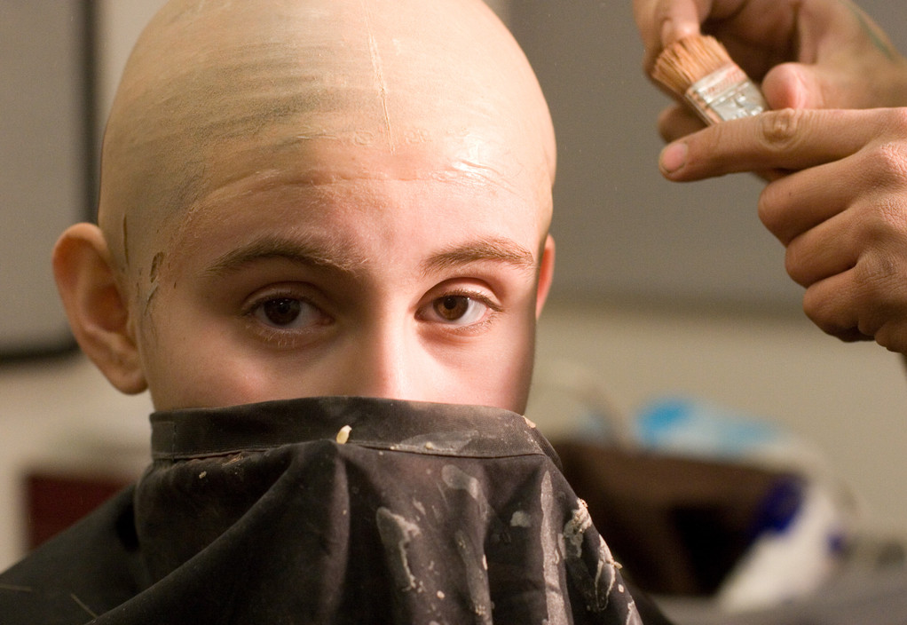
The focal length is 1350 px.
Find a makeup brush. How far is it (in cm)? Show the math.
Position in the image: (707, 79)
Edges: (663, 50), (759, 113)
Size in the image = √((759 - 663)² + (113 - 50)²) = 115 px
Real size ≈ 4.2 cm
Distance from the camera = focal length · real size / size in the image = 1350 · 4.2 / 115 = 49.3 cm
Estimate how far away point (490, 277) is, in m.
0.452
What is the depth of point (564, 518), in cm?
40.8
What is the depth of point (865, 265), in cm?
46.2
